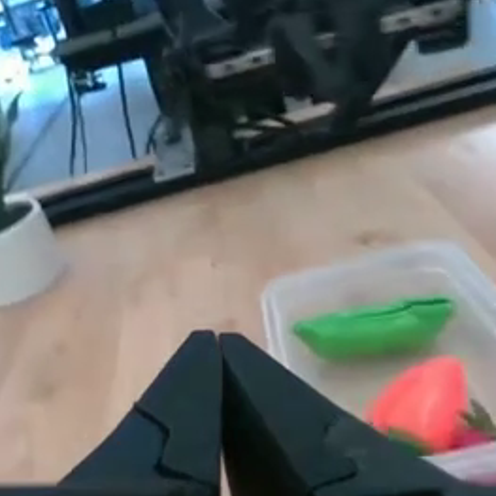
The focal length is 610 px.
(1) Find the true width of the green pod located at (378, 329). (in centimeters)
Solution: 2.9 centimeters.
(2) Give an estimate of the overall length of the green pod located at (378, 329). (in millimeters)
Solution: 84 millimeters.
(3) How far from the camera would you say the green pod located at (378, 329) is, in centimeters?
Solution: 36.2 centimeters.
